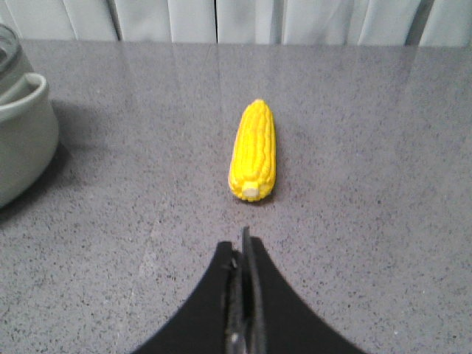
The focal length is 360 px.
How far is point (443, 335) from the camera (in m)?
0.291
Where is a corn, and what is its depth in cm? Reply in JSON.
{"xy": [251, 176], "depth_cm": 37.1}
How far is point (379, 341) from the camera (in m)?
0.289
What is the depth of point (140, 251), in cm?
35.5
